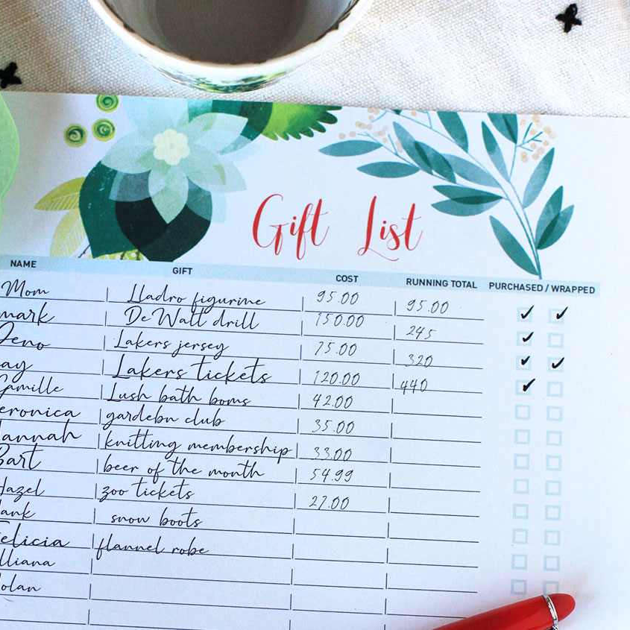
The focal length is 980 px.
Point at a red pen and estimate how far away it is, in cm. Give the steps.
Position in the image: (520, 616)
Endpoints: (436, 629), (575, 606)
Apparent size = sqrt((575 - 436)**2 + (629 - 606)**2) = 141 px
Physical size ~ 4.5 cm
Distance = focal length * physical size / apparent size = 980 * 4.5 / 141 = 31.3 cm
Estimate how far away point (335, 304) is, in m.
0.330
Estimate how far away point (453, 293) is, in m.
0.330
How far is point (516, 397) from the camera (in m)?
0.327
